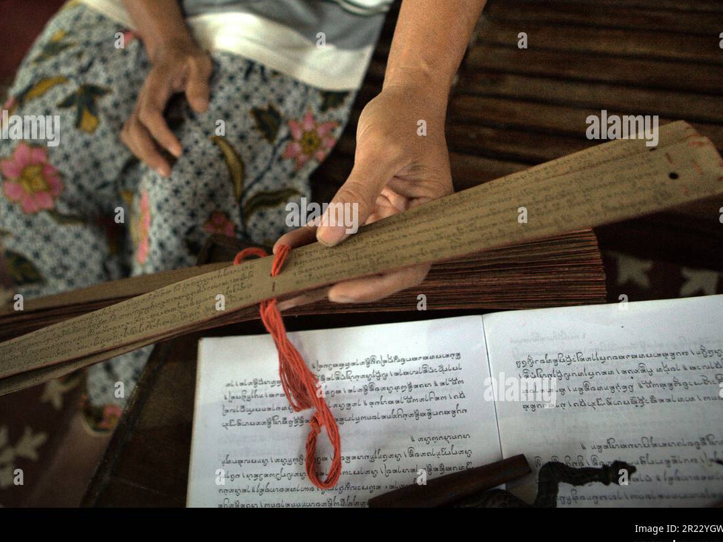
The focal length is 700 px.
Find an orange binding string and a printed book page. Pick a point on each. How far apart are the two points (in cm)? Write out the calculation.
Orange binding string: pixel (298, 377), depth ≈ 45.5 cm
Printed book page: pixel (366, 400), depth ≈ 45.8 cm
Offset across the image ≈ 4.7 cm
Depth offset = 45.8 − 45.5 = 0.3 cm
Distance = √(offset across the image² + depth offset²) = √(4.7² + 0.3²) = 4.7 cm
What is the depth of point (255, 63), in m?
0.606
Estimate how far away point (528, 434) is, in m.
0.429
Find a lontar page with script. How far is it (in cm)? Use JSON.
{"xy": [365, 250], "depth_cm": 41.7}
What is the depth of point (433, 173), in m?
0.470
